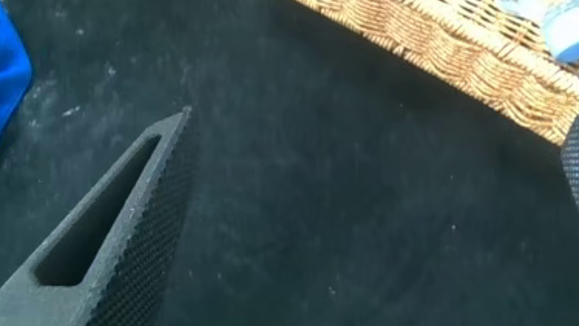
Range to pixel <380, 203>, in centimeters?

28.6 centimeters

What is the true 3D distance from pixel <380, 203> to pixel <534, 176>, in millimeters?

89 millimeters

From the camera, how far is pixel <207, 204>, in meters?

0.305 meters

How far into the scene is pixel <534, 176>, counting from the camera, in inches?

10.7 inches

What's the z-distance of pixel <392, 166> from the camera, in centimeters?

29.0 centimeters

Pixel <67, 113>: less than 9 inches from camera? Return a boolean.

false

